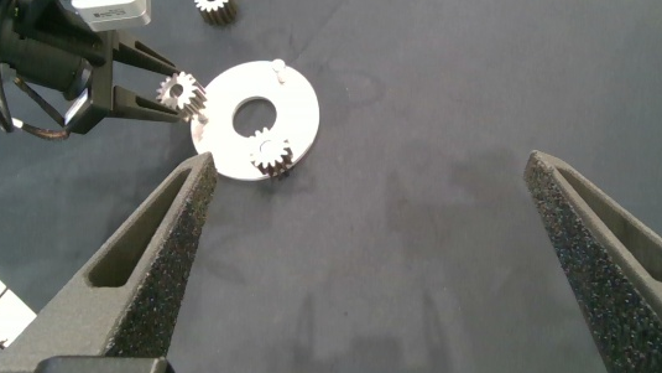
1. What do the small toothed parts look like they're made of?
They look like they're made of metal.
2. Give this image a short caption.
Robot gripper placing gears on a ring
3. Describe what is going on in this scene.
A black robot gripper at the upper left holds a small gear over a pale, ring-shaped plate on a dark surface. Another gear already sits on the plate, and one more lies near the top edge of the photo. The two jaws of the gripper nearest the camera frame the view on the left and right.
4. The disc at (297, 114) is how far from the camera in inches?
16.5 inches
